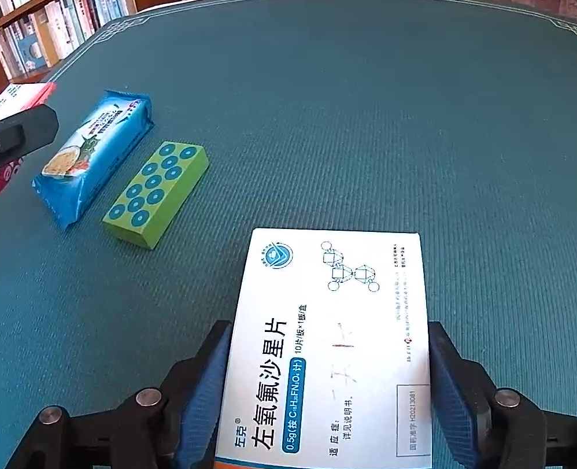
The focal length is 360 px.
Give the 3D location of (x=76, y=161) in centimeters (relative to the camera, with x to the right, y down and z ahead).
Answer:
(-12.9, -4.3, 18.4)

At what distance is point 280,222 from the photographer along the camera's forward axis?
6.38 inches

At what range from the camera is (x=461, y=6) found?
32.2cm

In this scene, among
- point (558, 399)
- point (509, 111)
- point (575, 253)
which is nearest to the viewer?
point (558, 399)

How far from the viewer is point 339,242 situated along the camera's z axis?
0.129 metres

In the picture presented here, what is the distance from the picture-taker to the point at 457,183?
0.162 meters

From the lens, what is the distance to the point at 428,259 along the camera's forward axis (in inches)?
5.49

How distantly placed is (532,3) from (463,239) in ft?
1.691

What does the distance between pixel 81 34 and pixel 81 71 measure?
0.761 meters

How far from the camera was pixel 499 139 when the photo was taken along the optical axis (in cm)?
17.9

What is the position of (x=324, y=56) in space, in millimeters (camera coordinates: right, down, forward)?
(25, -141, 256)

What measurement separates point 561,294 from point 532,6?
52.4 cm

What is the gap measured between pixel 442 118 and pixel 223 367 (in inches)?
7.21

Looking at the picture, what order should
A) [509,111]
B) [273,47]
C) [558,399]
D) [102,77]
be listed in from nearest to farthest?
[558,399]
[509,111]
[273,47]
[102,77]

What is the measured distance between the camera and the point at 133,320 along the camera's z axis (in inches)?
5.54

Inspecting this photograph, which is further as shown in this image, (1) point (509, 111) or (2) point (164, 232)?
(1) point (509, 111)

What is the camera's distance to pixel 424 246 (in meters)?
0.144

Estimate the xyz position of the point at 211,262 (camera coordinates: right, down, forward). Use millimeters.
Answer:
(-34, 12, 154)

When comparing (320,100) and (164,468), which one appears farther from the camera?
(320,100)

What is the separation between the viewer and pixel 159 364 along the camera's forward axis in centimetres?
12.7

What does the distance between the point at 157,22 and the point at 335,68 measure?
0.305 metres

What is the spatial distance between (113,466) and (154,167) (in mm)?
152

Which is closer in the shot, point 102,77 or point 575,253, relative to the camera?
point 575,253
